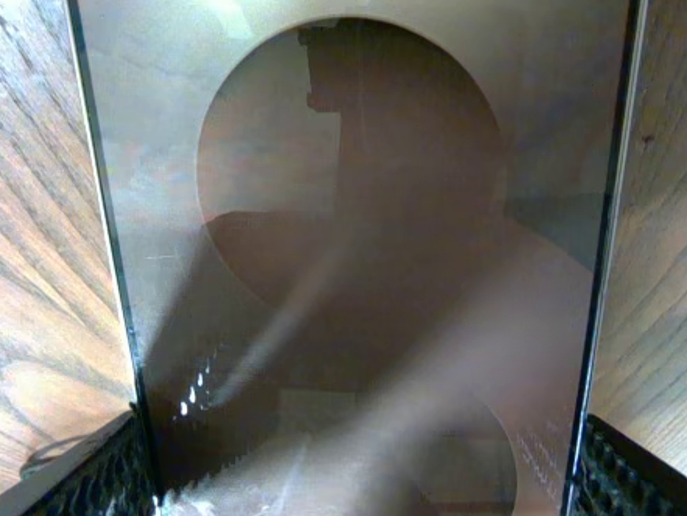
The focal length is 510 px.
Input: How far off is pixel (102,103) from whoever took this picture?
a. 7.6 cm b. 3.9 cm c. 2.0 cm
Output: a.
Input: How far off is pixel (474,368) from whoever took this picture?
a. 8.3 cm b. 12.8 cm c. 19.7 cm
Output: a.
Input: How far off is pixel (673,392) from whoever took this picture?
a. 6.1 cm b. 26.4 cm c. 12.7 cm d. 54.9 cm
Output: b.
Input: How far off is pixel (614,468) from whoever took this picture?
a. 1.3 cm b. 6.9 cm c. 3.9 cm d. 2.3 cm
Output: b.
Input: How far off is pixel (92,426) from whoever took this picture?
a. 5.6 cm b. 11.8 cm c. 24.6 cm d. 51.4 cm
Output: c.
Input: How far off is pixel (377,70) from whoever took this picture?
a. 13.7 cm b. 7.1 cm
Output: b.
